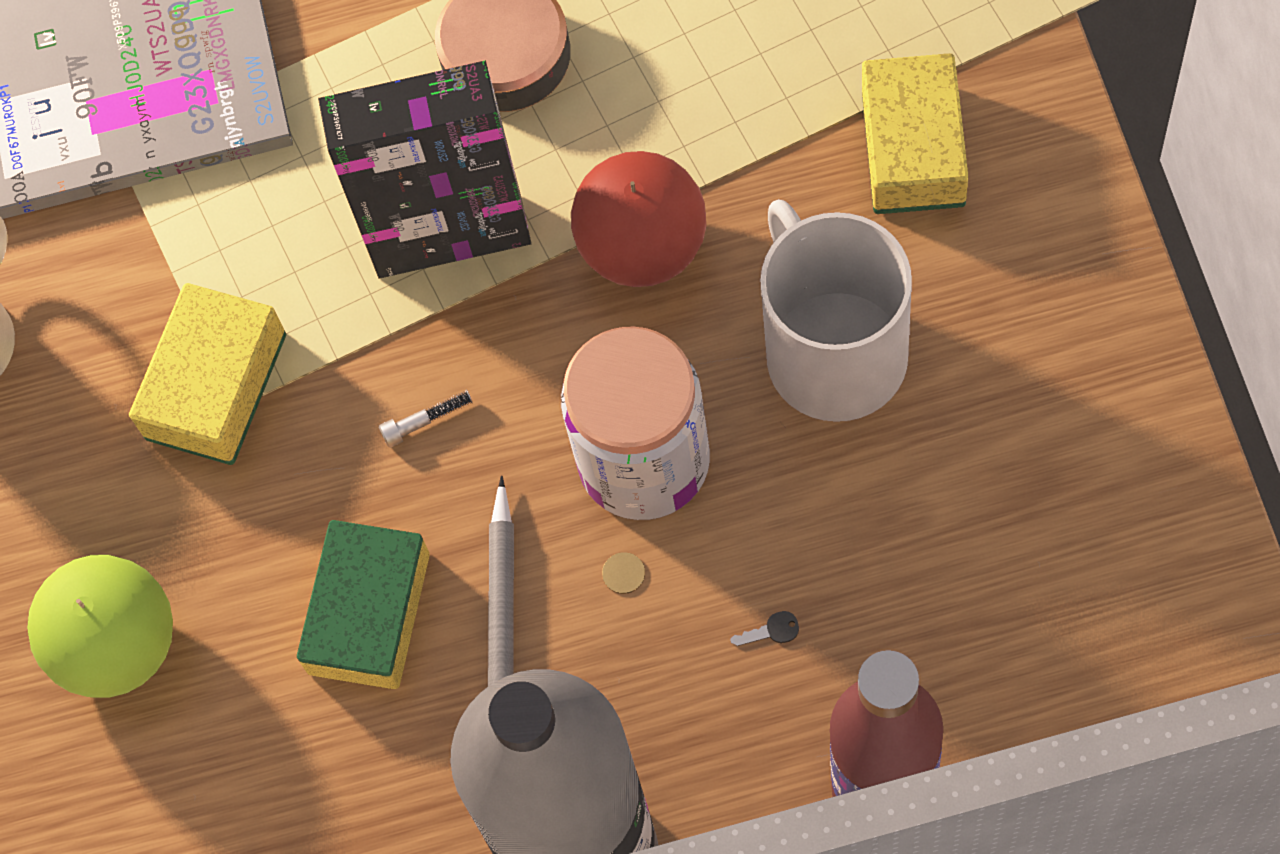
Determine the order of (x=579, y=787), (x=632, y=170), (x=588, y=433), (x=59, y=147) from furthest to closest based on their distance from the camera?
(x=59, y=147) → (x=632, y=170) → (x=588, y=433) → (x=579, y=787)

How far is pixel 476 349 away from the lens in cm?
165.4

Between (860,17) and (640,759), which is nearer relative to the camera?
(640,759)

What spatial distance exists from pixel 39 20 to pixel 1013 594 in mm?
738

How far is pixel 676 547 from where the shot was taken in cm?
159.6

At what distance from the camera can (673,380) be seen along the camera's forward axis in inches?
59.28

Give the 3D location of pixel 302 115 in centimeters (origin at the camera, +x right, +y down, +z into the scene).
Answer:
(-21.9, -20.2, 172.2)

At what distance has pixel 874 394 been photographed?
159.3cm

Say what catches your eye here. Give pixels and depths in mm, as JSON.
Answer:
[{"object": "bolt", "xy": [420, 419], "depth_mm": 1626}, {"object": "bottle", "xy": [883, 726], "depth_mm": 1344}]

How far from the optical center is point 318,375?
65.19 inches

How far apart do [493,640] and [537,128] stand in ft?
1.14

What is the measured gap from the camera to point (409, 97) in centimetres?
152.1

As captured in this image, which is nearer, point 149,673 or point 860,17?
point 149,673

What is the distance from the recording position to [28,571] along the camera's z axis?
1.62m

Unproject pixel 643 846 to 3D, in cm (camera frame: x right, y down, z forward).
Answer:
(0.2, 22.8, 144.0)

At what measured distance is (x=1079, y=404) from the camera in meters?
1.61

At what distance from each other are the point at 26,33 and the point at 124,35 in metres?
0.07

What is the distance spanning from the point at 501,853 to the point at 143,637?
0.30 metres
